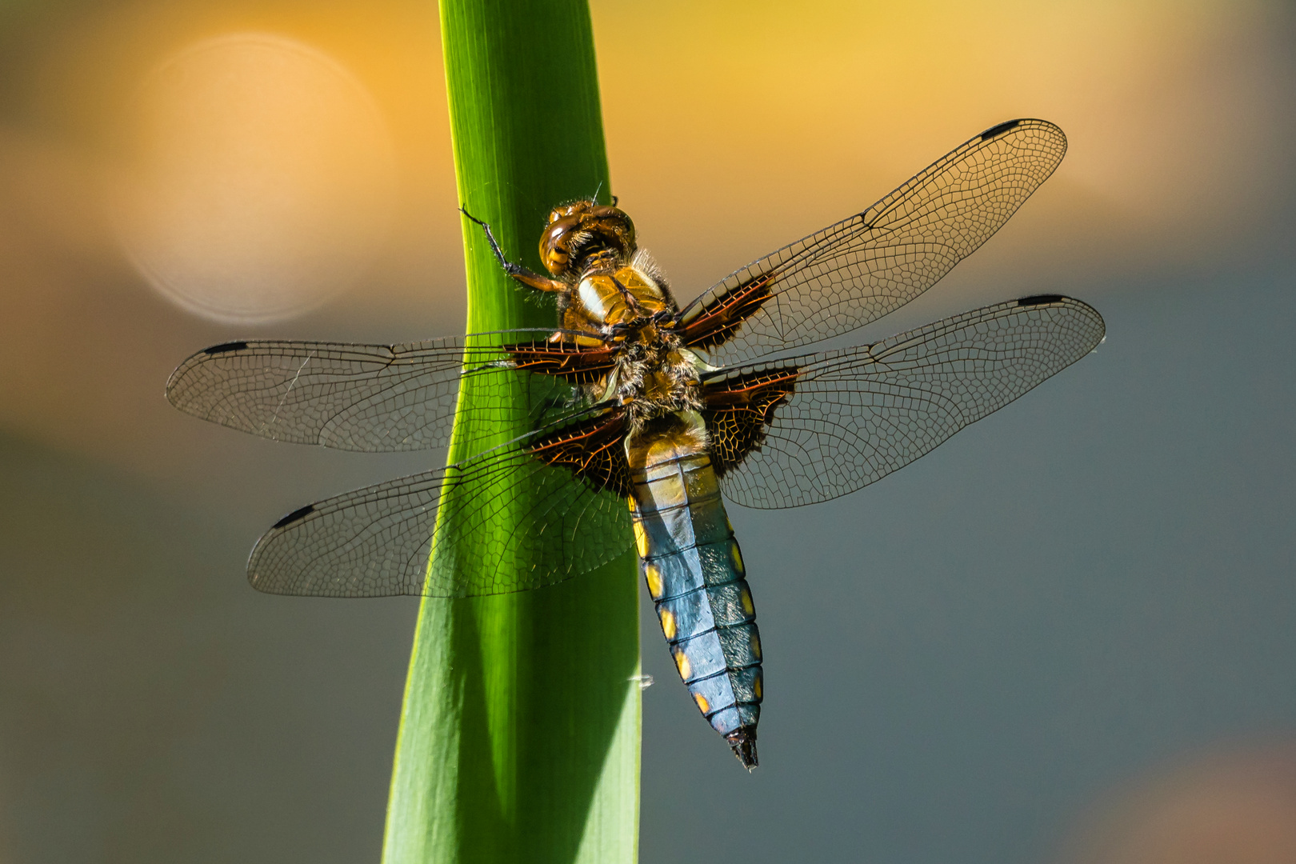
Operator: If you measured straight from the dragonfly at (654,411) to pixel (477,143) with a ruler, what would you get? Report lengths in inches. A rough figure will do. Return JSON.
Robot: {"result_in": 1}
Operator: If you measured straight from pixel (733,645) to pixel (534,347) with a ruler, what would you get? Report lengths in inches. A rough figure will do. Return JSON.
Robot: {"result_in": 1}
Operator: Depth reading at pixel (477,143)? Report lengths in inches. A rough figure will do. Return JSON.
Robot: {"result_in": 2}
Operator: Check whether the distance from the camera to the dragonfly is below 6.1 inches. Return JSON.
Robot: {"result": true}
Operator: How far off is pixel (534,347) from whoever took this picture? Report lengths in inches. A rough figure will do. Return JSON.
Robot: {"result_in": 2}
